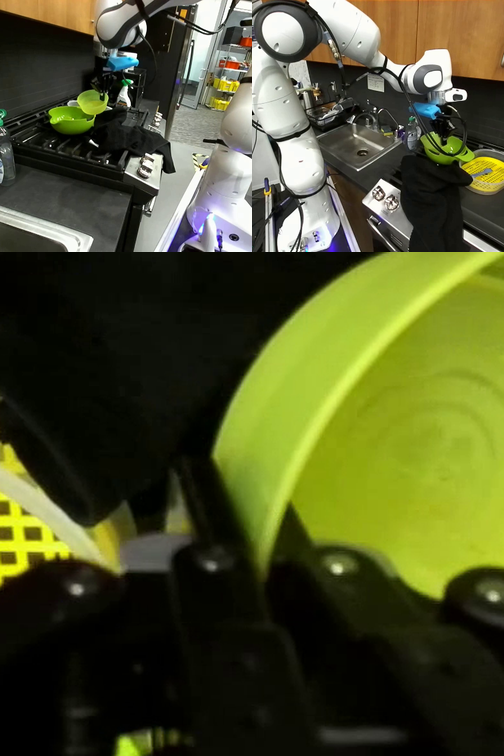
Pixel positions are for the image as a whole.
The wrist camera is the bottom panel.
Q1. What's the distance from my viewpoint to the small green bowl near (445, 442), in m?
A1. Approximately 0.217m

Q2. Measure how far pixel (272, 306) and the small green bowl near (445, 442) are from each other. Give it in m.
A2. Approximately 0.086m

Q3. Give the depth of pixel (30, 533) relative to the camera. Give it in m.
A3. Approximately 0.341m

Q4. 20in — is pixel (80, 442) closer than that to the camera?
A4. Yes

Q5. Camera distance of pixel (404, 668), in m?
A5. Approximately 0.105m

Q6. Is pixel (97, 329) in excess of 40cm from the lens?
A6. No

